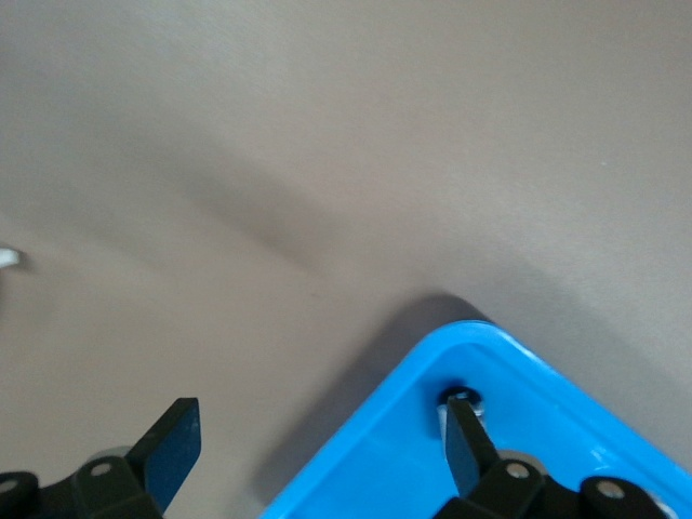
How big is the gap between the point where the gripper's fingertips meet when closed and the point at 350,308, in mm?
119

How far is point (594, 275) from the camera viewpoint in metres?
0.27

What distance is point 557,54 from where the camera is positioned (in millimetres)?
236

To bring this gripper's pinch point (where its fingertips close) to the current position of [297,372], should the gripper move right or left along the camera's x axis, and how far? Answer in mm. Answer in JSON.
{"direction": "left", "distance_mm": 26}

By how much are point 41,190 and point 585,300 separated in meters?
0.35

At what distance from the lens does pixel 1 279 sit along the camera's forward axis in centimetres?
27.2

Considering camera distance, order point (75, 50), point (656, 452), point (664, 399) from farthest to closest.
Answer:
point (664, 399) → point (656, 452) → point (75, 50)

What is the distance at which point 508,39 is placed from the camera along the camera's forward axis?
0.766 feet

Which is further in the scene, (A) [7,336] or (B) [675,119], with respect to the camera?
(A) [7,336]

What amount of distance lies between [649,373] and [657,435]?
0.177ft

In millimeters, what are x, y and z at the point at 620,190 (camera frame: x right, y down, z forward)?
(167, -45, 257)

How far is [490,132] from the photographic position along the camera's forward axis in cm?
24.7

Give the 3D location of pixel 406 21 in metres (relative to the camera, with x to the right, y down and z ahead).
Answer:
(0.031, -0.135, 0.231)

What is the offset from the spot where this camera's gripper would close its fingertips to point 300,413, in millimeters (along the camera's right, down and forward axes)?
(-25, 45, 137)

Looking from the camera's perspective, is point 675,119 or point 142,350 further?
point 142,350

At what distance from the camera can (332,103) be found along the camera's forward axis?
243mm

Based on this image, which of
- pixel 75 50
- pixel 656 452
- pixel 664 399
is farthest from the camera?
pixel 664 399

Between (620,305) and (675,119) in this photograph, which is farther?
(620,305)

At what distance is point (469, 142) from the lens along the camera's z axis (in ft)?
0.82

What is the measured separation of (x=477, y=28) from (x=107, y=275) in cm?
27.1

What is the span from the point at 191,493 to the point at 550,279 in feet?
1.01

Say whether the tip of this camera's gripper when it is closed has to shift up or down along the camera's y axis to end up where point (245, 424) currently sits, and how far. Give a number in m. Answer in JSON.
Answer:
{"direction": "down", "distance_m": 0.055}

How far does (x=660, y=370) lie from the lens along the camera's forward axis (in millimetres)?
292

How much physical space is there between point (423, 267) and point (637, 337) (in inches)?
6.23

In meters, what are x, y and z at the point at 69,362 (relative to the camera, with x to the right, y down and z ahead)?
(-0.195, 0.069, 0.290)

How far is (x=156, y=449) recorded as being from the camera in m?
0.12

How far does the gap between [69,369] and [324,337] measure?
0.18 meters
